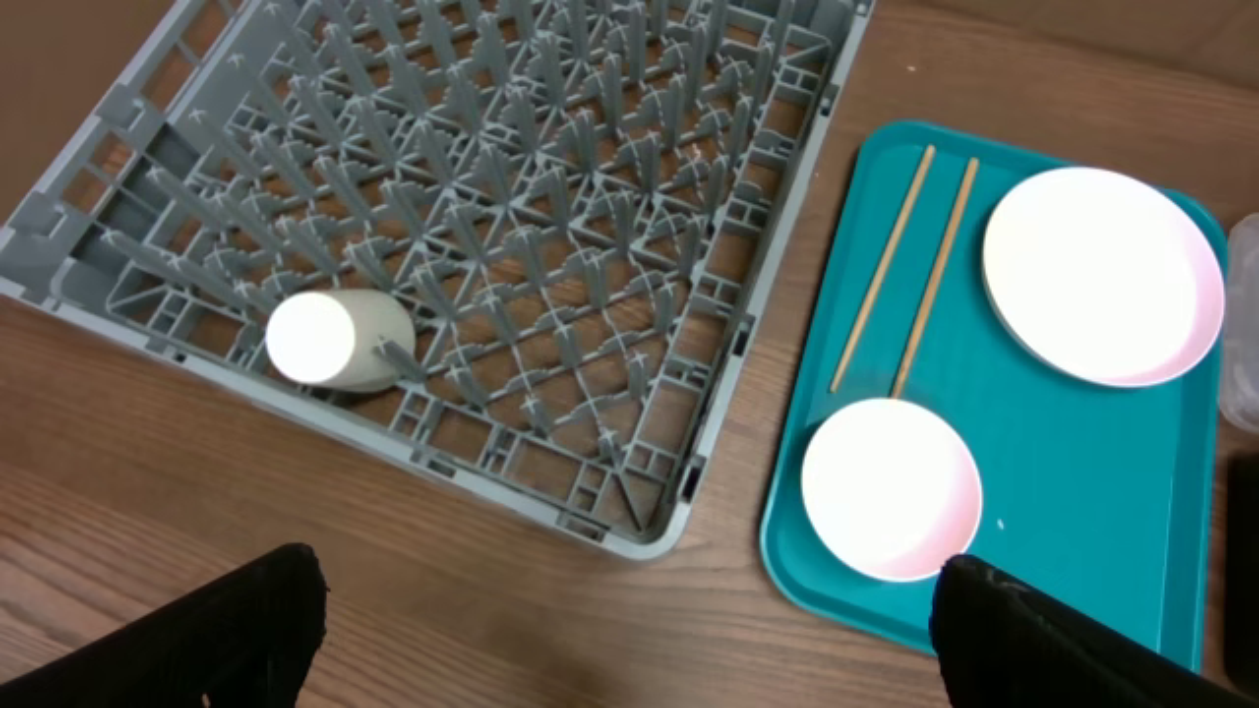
| the white cup tip-to-tip length | 3.9 in |
| width across the white cup | 2.4 in |
